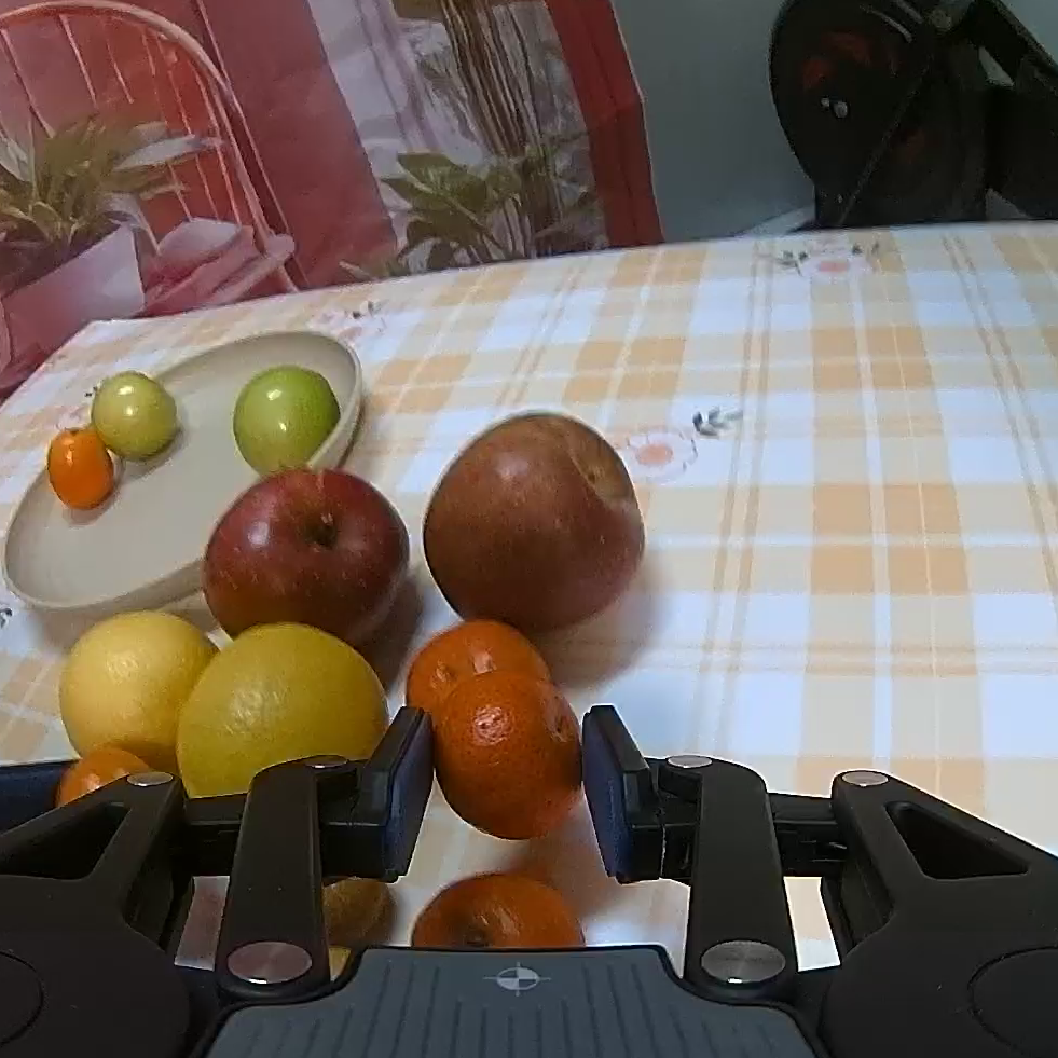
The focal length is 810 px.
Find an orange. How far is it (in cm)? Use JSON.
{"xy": [505, 736], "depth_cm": 14.2}
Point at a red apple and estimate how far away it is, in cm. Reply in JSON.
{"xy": [314, 546], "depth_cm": 23.2}
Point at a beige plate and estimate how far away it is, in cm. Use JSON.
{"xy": [122, 555], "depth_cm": 34.2}
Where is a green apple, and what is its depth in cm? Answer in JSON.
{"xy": [284, 414], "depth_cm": 32.0}
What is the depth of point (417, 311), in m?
0.451
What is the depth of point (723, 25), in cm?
122.3
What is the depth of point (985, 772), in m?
0.169
